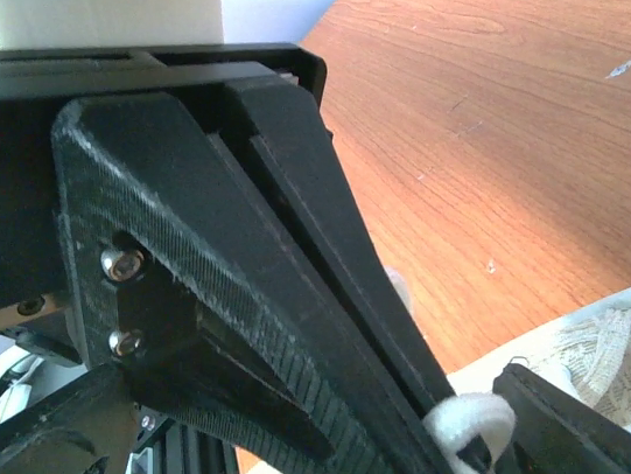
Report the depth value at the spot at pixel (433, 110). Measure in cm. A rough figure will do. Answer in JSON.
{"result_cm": 33}
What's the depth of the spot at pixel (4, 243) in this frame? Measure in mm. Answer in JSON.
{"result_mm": 77}
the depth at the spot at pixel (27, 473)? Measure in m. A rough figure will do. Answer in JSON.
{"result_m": 0.06}
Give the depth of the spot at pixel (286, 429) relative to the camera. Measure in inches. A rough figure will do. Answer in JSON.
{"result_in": 3}
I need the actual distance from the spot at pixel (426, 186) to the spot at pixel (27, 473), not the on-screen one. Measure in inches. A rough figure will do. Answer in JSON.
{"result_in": 11}
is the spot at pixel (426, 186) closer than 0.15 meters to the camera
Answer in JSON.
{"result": false}
